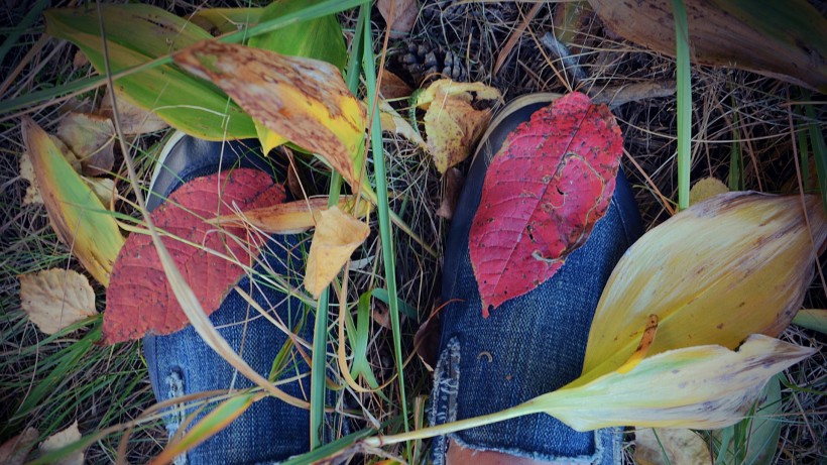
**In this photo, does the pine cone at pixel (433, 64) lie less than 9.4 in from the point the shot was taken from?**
no

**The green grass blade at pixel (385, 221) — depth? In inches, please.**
13.7

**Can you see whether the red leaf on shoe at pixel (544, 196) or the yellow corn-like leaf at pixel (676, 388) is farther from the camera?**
red leaf on shoe

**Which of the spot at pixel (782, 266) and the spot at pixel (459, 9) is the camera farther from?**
spot at pixel (459, 9)

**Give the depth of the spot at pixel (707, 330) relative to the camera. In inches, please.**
14.6

